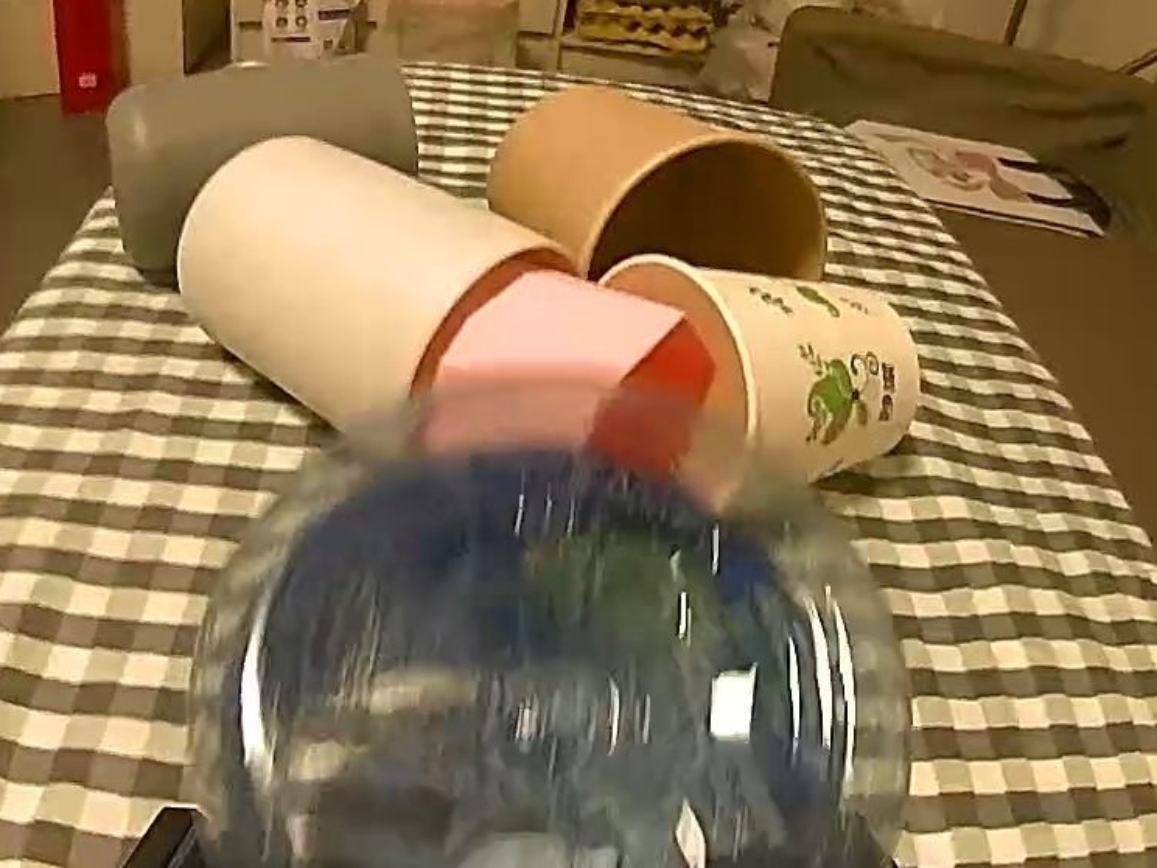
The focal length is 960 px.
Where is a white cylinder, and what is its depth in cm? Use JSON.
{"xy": [324, 266], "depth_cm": 22.6}
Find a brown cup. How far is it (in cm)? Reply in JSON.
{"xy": [608, 175], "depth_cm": 24.5}
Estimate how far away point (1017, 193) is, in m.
1.001
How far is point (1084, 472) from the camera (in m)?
0.302
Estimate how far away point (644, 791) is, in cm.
8.9
